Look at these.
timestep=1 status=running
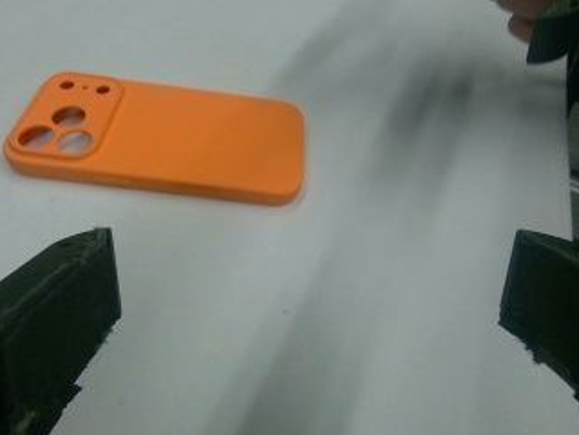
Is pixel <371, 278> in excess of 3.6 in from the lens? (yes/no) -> Yes.
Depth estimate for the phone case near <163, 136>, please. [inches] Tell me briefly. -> Maybe 8.2 in.
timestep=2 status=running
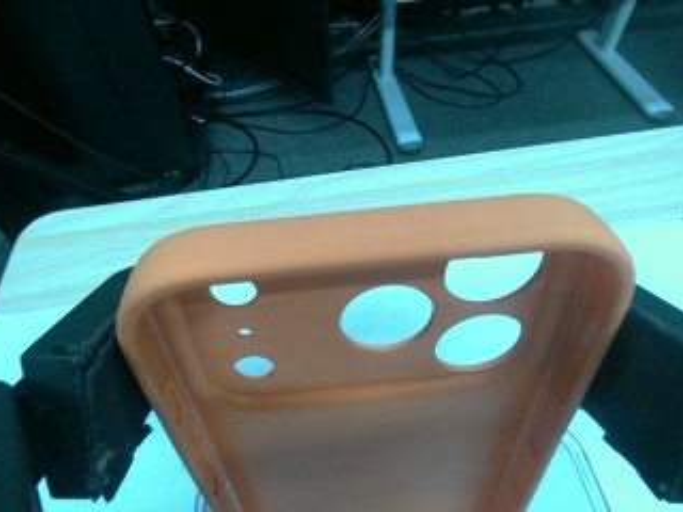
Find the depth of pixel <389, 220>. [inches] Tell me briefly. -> I'd estimate 2.5 in.
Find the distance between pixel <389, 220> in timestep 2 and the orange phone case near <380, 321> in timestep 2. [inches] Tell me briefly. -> About 6.7 in apart.
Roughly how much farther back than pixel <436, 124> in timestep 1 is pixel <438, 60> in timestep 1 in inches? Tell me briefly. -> It's 1.9 in deeper.
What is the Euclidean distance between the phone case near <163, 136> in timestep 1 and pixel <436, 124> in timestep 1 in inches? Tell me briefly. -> Roughly 7.2 in in a straight line.
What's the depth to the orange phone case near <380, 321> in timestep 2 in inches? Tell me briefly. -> Around 9.0 in.
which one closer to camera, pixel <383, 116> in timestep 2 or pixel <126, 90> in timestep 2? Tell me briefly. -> Closer: pixel <126, 90> in timestep 2
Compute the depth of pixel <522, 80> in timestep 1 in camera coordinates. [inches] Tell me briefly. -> Pixel <522, 80> in timestep 1 sits about 12.8 in away.
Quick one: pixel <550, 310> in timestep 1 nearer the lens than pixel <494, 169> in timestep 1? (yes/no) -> Yes.
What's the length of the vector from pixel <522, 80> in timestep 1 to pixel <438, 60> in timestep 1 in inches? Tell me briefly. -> 2.8 in or so.
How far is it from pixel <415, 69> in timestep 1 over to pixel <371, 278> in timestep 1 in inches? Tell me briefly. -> Close to 7.6 in.
